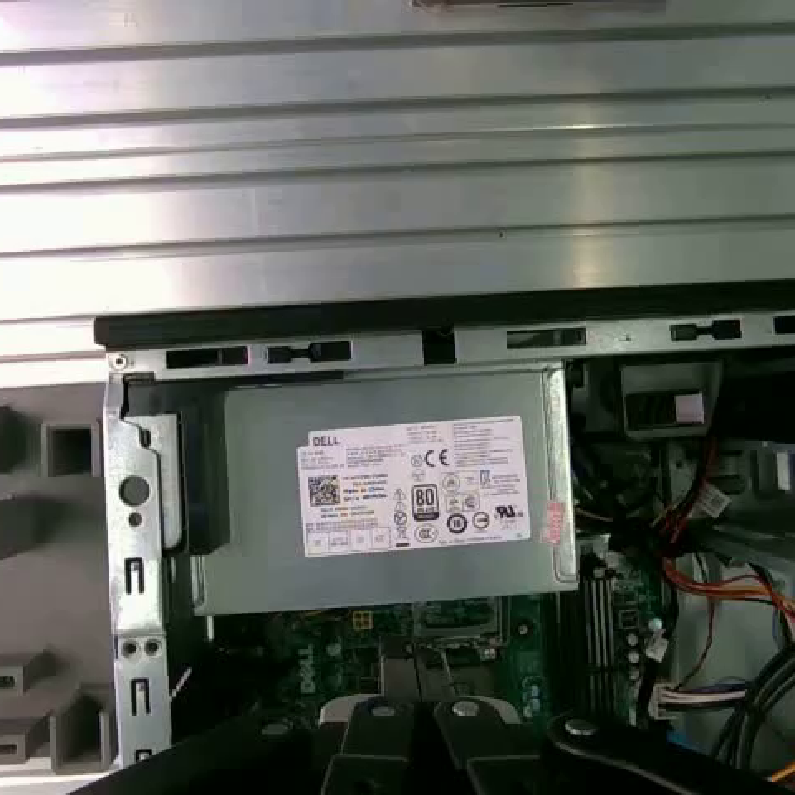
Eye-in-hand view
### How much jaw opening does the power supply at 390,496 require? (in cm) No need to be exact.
8 cm.

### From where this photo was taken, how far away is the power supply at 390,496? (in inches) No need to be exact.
9 in.

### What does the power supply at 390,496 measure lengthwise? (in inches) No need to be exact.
5 in.

